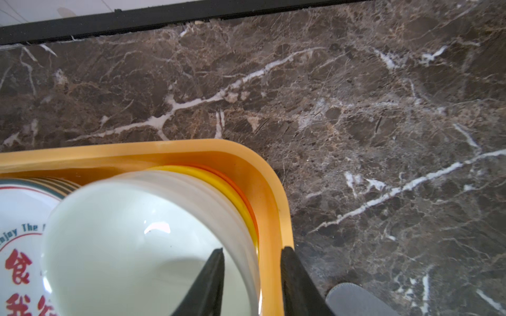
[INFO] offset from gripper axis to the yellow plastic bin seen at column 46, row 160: left: 13.8 cm, up: 3.2 cm
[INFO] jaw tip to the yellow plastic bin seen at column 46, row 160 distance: 14.9 cm
